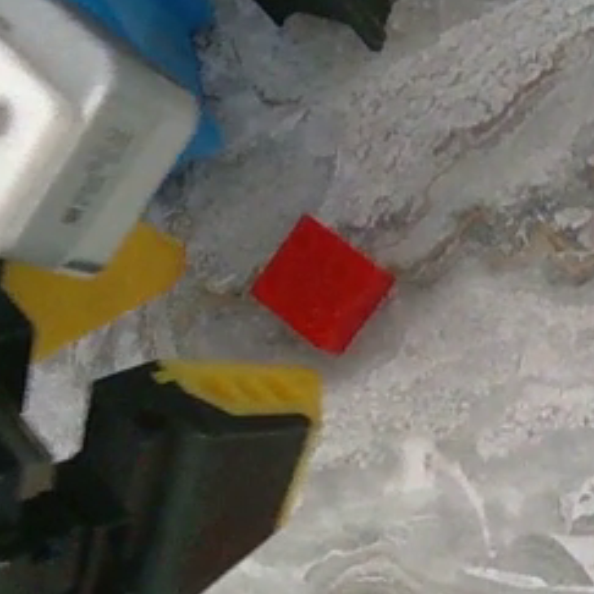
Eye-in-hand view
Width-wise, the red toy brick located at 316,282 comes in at 3.6 centimetres.
